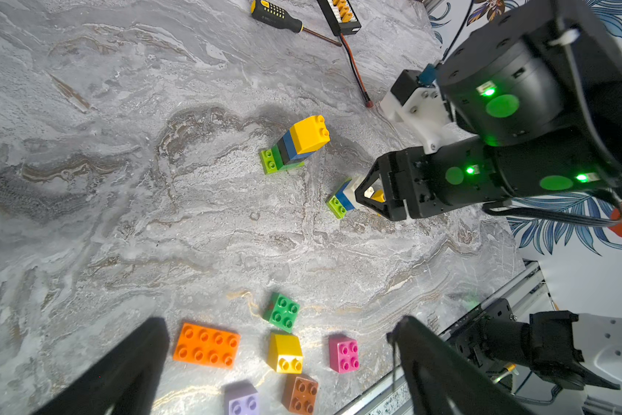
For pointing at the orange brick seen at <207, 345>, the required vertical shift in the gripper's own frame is down.
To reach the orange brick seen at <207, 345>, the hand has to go left.
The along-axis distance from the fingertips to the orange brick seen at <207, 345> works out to 0.10 m.
